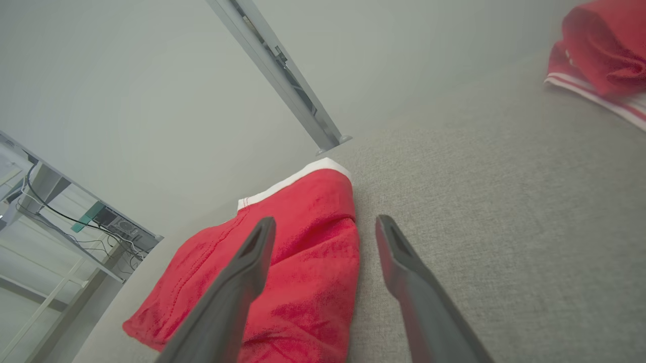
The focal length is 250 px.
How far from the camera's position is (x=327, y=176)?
0.207m

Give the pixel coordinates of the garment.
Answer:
[313,262]

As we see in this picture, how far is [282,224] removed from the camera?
19.1cm

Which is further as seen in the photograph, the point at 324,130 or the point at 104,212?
the point at 104,212

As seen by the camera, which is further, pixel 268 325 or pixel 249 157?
pixel 249 157

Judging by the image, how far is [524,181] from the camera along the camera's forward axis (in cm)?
15.3

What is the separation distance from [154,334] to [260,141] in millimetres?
634

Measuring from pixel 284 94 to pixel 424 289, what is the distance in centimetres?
64.2

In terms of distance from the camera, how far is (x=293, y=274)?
0.149 meters

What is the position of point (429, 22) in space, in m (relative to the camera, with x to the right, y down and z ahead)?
(0.209, -0.349, 0.478)

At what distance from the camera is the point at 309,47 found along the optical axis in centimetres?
55.0

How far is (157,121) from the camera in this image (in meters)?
0.736

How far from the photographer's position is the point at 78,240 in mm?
1389

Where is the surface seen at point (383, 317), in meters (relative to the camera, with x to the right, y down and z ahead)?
(0.036, 0.069, 0.146)

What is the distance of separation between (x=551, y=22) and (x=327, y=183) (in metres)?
0.577

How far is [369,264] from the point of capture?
17.6 cm

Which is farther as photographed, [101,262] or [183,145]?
[101,262]

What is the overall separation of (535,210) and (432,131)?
0.138 m
